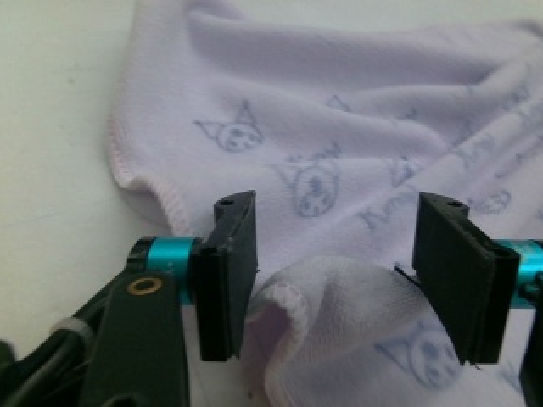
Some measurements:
Estimate depth: point column 333, row 97.
Point column 333, row 97 lies at roughly 18.9cm from the camera.
Point column 162, row 19 closer than 20cm to the lens?
Yes
Need to know the nearer one: point column 474, row 124 or point column 126, row 119.
For point column 474, row 124 versus point column 126, row 119, closer to the camera is point column 126, row 119.
